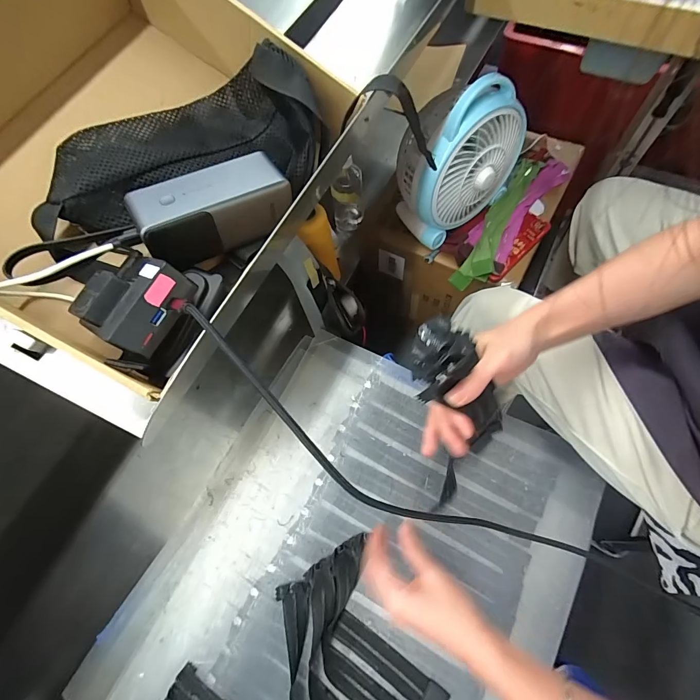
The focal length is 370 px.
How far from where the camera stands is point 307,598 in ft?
1.558

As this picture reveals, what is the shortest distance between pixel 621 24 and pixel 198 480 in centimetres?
88.9

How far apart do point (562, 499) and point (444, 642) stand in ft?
0.925

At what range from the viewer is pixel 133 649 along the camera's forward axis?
1.557 ft

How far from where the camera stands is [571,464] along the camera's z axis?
1.698 feet

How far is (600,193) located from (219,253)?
2.080 feet

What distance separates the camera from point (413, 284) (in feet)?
2.636

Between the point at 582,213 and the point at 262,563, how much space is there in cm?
76.1

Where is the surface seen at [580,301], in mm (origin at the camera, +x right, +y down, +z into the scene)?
(211, -45, 334)

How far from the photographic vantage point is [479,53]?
105.5 cm

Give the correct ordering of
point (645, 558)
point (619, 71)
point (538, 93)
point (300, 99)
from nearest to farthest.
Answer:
1. point (300, 99)
2. point (619, 71)
3. point (645, 558)
4. point (538, 93)

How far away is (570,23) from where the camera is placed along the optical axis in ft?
1.298

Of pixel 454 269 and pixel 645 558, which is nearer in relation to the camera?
pixel 454 269

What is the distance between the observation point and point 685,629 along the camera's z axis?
28.35 inches

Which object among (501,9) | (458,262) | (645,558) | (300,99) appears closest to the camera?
(300,99)

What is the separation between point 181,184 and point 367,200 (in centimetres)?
82.9

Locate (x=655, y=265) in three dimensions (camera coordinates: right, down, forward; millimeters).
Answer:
(266, -73, 317)

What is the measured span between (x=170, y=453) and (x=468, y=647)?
629 millimetres

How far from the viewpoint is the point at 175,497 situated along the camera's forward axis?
27.47 inches

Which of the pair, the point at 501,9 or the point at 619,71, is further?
the point at 619,71

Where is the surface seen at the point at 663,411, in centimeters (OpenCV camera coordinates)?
(32.3, 6.3, 37.6)

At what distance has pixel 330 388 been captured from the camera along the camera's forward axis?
0.571 meters

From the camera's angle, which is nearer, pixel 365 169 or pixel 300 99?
pixel 300 99
